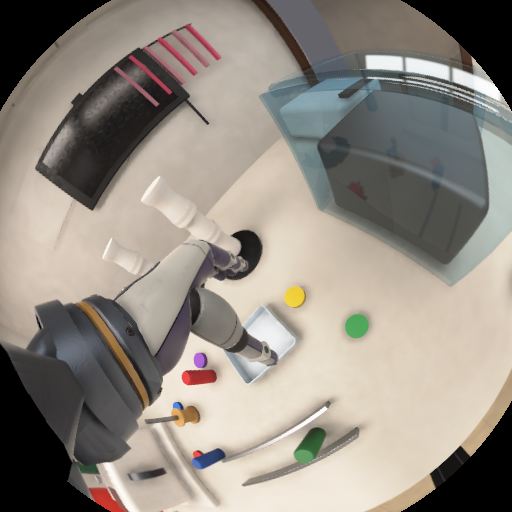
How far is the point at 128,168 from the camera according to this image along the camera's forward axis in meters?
1.05

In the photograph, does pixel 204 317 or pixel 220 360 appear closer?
pixel 204 317

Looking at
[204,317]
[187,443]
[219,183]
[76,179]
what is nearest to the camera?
[204,317]

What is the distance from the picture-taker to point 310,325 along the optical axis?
1.225 ft

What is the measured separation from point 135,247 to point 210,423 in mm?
1571

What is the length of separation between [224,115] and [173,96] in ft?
1.73

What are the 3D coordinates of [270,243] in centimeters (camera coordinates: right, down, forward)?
(4.4, -3.8, 53.9)

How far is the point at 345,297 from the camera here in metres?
0.36

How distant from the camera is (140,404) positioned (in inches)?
1.54

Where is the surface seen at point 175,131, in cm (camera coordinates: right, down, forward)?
(-66.9, -103.5, 111.3)

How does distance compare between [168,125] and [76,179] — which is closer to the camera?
[76,179]

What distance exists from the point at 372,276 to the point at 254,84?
1.97m

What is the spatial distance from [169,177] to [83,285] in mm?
1404

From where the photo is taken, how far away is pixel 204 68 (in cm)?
86.7

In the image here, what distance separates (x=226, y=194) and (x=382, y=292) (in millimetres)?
750

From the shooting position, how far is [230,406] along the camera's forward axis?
363 millimetres

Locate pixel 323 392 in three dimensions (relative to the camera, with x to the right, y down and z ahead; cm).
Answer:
(14.6, 29.5, 28.4)

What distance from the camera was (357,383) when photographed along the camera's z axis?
25.7 cm

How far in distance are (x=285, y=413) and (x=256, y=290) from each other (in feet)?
1.12

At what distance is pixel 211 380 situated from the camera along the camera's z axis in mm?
408

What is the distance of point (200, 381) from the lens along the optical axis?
376 mm

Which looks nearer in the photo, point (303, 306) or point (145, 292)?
point (145, 292)

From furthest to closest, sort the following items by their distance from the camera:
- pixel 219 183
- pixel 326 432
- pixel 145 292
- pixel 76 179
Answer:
pixel 219 183, pixel 76 179, pixel 326 432, pixel 145 292
